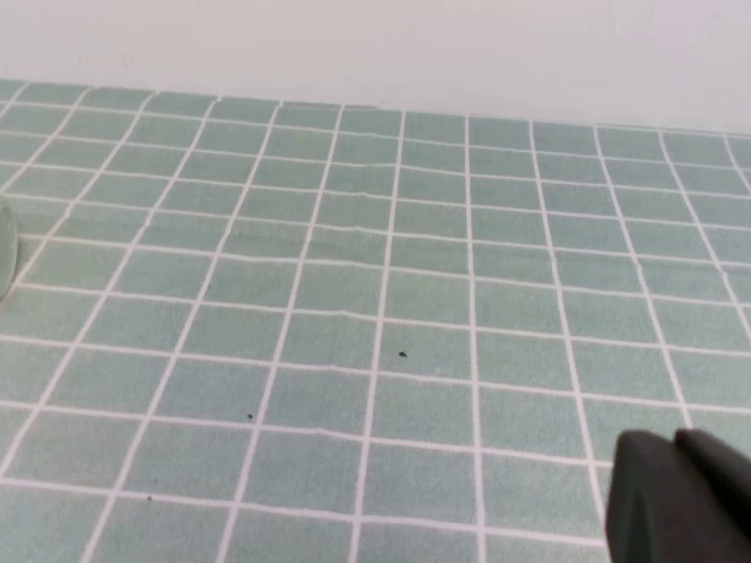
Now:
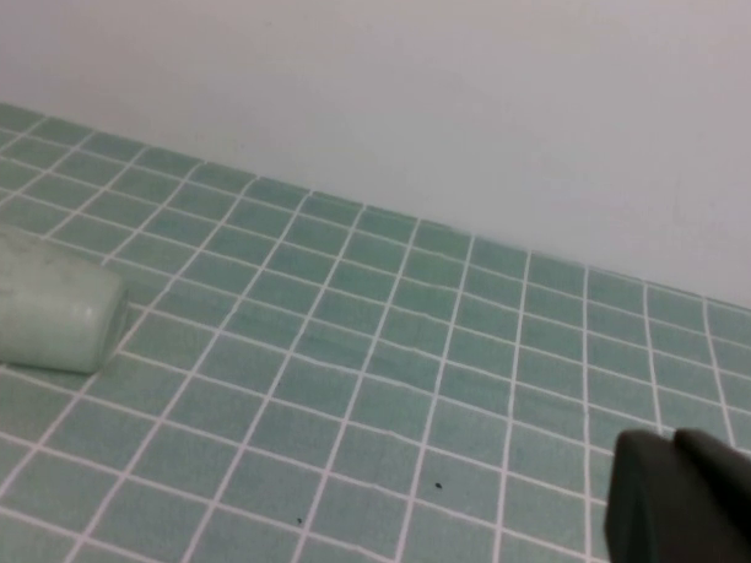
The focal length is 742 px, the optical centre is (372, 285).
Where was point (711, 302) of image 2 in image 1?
[666, 131]
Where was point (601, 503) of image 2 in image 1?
[583, 339]
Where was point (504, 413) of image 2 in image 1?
[465, 272]
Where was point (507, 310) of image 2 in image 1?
[452, 175]
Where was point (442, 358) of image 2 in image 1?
[388, 232]
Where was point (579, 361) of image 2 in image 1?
[538, 209]
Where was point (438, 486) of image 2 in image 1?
[402, 355]
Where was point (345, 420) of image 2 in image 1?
[289, 309]
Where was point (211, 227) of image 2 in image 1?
[111, 148]
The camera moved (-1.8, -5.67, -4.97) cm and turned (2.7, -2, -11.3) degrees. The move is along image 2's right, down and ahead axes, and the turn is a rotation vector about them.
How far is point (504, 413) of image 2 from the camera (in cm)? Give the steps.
Match in image 1: (465, 272)
Lens distortion: small
Without the rotation = (465, 272) rotated by (-2.7, 2, 11.3) degrees = (489, 328)
Shift in y = 328 - 413 = -85 px
Pixels from centre = 328 - 285 = 43 px
Depth = (focal length * move down - pixels from centre * move ahead) / shift = (742 * (-5.67) - 43 * (-4.97)) / (-85) = (-4207.14 - (-213.71)) / (-85) = -3993.43 / (-85) = 47.0 cm
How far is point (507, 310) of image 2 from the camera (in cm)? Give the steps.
Match in image 1: (452, 175)
Lens distortion: small
Without the rotation = (452, 175) rotated by (-2.7, 2, 11.3) degrees = (494, 230)
Shift in y = 230 - 310 = -80 px
Pixels from centre = 230 - 285 = -55 px
Depth = (focal length * move down - pixels from centre * move ahead) / shift = (742 * (-5.67) - (-55) * (-4.97)) / (-80) = (-4207.14 - 273.35) / (-80) = -4480.49 / (-80) = 56.0 cm
